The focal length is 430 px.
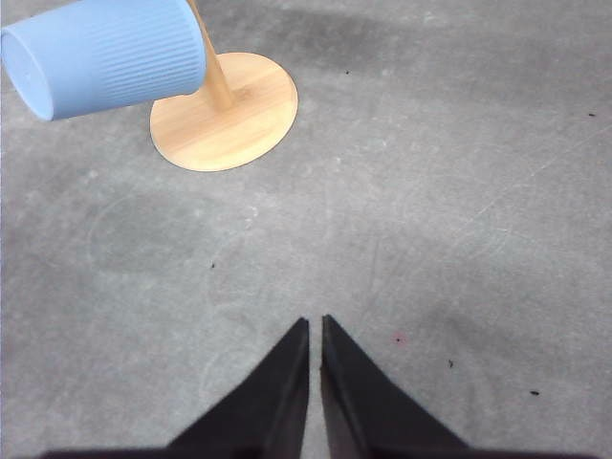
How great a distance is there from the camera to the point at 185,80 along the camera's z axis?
0.311 m

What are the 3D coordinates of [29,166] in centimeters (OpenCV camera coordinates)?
(-28.9, -6.2, 44.0)

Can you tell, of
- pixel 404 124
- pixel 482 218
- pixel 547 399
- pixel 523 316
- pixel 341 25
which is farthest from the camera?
pixel 341 25

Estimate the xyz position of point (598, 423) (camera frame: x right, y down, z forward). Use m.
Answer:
(0.172, 0.118, 0.261)

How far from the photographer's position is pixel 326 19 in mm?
486

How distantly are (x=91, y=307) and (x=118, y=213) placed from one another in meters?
0.088

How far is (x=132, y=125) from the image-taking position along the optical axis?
448 millimetres

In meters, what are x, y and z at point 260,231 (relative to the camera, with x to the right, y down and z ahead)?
(-0.045, 0.003, 0.362)

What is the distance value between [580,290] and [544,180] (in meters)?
0.093

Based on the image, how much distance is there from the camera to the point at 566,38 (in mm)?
419

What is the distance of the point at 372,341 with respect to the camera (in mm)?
304

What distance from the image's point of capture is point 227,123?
0.413 metres

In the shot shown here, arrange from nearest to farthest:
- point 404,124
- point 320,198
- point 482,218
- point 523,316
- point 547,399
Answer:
point 547,399 < point 523,316 < point 482,218 < point 320,198 < point 404,124

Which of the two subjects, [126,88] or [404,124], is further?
[404,124]

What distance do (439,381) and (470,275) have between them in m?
0.080

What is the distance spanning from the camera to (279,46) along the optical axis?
47.6 cm

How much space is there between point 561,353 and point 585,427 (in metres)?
0.045

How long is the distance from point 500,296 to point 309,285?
0.452 feet

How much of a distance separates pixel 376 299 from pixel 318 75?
9.78 inches

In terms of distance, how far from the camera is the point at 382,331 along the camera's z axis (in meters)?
0.307

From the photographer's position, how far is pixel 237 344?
0.317m

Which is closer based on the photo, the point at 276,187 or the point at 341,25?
the point at 276,187

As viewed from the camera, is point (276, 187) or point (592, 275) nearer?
point (592, 275)
